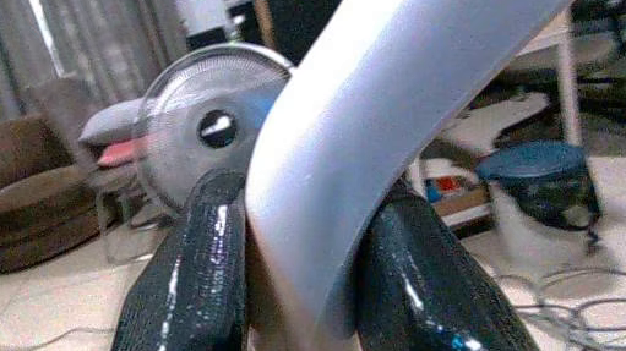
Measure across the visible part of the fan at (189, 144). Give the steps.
True span: about 39.6 cm
Endpoints: (162, 206), (236, 43)
Span in the image = sqrt((236 - 162)^2 + (206 - 43)^2) = 179 px
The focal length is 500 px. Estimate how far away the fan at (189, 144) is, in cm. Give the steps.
Depth = focal length * true span / span in the image = 500 * 39.6 / 179 = 110.6 cm
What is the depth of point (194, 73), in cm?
112.2
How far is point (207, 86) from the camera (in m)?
1.111
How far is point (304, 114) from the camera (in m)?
0.071
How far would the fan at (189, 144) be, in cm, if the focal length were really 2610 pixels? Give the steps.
Depth = focal length * true span / span in the image = 2610 * 39.6 / 179 = 577.4 cm
